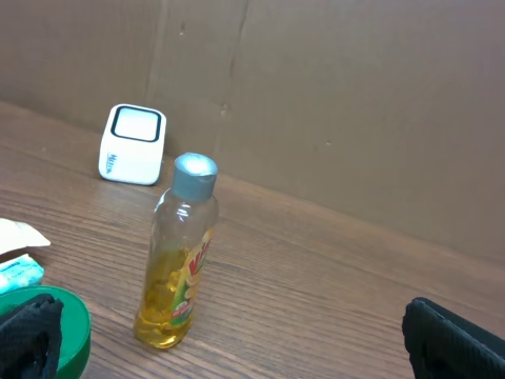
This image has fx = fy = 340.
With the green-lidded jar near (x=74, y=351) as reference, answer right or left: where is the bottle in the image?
right

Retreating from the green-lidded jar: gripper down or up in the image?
up

